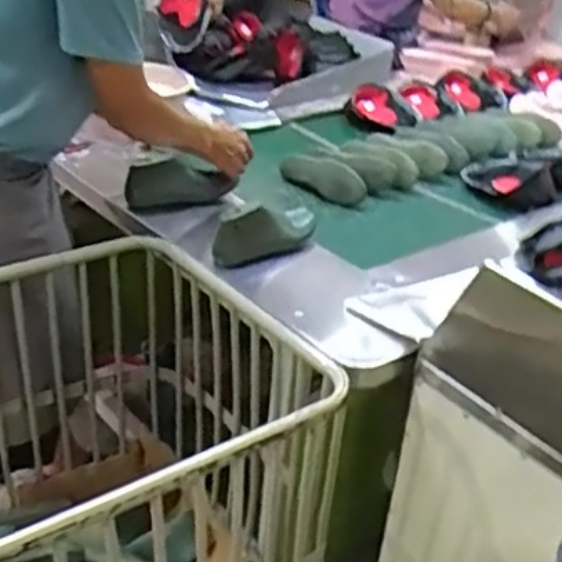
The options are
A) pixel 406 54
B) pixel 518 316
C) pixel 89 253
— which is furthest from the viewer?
pixel 406 54

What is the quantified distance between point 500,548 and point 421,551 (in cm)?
19.3

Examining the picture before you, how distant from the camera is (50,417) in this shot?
166.3 centimetres

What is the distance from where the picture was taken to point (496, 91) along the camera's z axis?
2425mm

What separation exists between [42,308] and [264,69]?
1.21 meters

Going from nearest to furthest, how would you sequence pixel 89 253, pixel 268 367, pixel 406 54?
1. pixel 268 367
2. pixel 89 253
3. pixel 406 54

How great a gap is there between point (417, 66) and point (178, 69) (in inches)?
32.12

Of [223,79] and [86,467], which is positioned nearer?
[86,467]

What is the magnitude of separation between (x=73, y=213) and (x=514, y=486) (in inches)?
52.74

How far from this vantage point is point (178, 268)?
146.5 centimetres

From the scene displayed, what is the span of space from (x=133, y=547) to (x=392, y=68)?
5.452 feet

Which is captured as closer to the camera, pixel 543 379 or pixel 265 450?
pixel 543 379

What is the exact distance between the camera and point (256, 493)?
1.49 m

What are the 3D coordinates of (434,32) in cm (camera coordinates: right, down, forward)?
(52.6, -84.9, 277.3)

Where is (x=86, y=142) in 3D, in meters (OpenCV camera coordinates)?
(-0.451, -0.318, 1.872)

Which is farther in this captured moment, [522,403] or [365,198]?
[365,198]

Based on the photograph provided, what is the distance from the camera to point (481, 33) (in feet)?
9.14

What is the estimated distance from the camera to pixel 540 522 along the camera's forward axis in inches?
44.67

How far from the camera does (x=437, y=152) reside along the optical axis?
1995 mm

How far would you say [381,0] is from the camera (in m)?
2.56

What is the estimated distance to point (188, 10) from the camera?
6.229ft

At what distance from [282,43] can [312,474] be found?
5.134 feet

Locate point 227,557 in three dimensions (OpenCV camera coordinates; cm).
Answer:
(-10.4, 53.4, 150.7)
